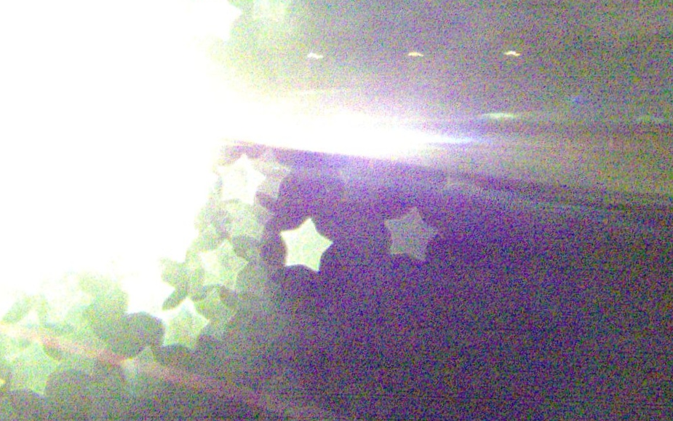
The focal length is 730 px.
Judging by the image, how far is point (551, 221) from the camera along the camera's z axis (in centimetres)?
868

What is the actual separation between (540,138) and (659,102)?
17.9 meters

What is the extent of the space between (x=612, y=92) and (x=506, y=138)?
18869 mm

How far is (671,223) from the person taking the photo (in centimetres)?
758

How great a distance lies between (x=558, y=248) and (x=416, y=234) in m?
1.48

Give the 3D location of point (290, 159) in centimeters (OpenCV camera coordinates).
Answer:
(-89, -94, 1402)

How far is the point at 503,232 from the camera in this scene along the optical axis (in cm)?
920

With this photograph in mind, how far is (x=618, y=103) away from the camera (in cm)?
1445

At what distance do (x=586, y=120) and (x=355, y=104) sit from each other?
118 feet

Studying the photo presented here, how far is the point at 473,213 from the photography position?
1008 centimetres

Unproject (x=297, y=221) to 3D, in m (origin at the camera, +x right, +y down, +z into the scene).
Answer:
(-0.48, 0.12, 8.85)

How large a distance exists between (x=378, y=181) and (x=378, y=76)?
56419 millimetres

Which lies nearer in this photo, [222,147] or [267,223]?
[267,223]

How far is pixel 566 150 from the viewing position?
3062cm

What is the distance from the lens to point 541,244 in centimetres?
841

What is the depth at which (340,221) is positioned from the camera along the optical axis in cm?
890

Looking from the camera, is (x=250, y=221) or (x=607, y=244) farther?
(x=250, y=221)

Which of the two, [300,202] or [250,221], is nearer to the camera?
[250,221]

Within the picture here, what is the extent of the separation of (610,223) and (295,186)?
20.8ft

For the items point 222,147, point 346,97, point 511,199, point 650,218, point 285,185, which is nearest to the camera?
point 650,218

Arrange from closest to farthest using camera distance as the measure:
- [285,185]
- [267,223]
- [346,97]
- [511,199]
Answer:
1. [267,223]
2. [511,199]
3. [285,185]
4. [346,97]

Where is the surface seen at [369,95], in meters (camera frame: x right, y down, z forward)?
(2.92, -10.22, 67.36)

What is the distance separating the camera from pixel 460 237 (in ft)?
27.0
